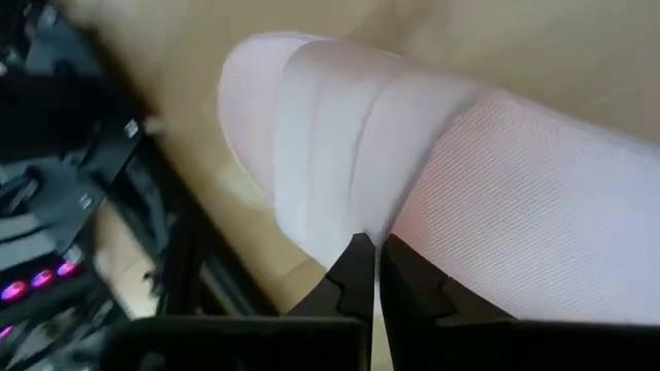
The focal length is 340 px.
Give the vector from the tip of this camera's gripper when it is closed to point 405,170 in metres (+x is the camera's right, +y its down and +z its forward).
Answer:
(0.013, -0.025, -0.004)

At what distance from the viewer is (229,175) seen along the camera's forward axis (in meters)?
0.252

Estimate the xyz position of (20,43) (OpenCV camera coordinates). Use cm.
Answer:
(-25.1, -11.7, 26.6)

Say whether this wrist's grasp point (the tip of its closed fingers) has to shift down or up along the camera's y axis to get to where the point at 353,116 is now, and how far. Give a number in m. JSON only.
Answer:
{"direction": "up", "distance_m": 0.045}

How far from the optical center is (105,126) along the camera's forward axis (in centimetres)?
25.7

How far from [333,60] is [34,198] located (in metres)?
0.338

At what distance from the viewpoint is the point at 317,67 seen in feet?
0.436

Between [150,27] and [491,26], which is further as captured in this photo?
[150,27]

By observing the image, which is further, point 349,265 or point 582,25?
point 582,25

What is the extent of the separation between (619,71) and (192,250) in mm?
270

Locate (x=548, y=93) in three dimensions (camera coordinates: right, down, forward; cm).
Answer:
(10.2, -4.5, 15.6)

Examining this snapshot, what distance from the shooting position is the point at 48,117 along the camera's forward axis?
23.1 cm

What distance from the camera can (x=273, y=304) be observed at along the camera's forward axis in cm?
27.0

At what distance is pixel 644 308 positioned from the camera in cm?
13.0

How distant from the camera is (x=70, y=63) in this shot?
0.251 meters

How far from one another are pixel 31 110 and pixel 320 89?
21.5cm

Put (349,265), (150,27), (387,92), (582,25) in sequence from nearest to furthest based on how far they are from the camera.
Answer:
(349,265) → (387,92) → (582,25) → (150,27)

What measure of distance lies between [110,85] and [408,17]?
0.725ft

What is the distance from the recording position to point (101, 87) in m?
0.250

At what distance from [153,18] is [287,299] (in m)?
0.232

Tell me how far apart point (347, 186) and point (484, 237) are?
0.061 metres

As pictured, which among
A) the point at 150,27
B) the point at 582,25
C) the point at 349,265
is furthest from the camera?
the point at 150,27

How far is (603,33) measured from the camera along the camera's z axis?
0.467 ft

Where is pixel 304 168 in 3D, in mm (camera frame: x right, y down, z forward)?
(-12, -9, 139)

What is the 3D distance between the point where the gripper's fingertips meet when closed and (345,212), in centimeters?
1.8

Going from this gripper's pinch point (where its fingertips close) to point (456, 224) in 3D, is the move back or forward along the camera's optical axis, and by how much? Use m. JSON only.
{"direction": "forward", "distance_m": 0.025}

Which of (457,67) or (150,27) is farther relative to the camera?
(150,27)
